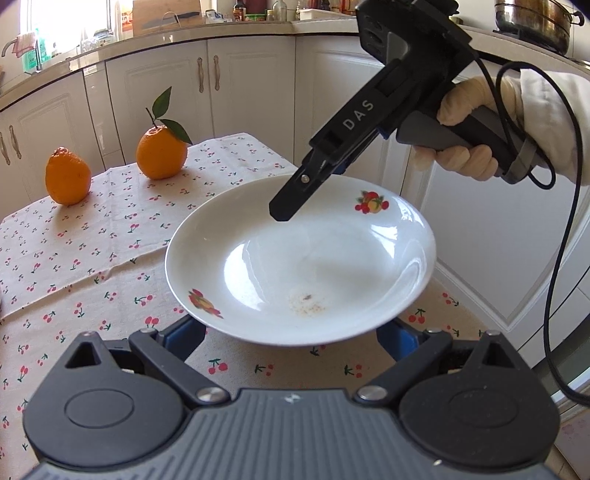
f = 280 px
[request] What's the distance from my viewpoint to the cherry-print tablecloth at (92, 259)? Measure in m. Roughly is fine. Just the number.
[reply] 0.25
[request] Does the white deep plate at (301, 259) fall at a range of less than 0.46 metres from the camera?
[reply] Yes
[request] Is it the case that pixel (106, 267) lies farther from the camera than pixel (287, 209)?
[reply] Yes
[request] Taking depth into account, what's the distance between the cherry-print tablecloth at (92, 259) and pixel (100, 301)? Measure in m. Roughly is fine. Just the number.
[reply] 0.07
